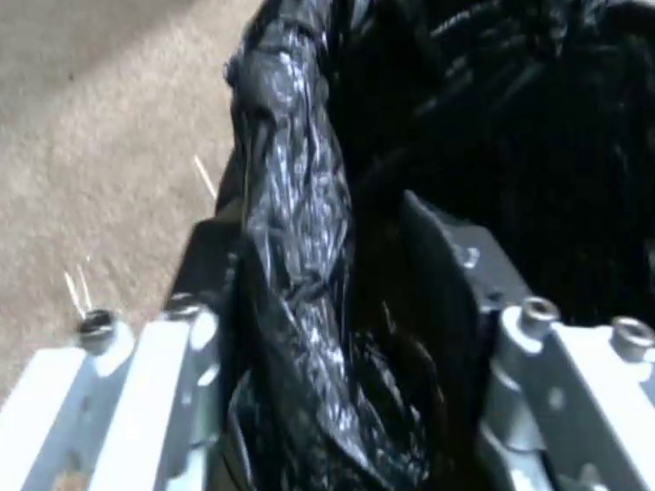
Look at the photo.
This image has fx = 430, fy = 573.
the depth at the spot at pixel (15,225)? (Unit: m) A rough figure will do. about 0.32 metres
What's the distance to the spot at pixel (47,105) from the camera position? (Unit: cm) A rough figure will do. about 36 centimetres
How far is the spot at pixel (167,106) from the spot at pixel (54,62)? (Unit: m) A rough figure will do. about 0.11 metres
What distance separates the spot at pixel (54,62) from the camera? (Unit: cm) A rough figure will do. about 38 centimetres
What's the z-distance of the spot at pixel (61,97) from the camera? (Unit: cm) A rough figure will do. about 37 centimetres
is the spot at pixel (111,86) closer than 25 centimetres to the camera no
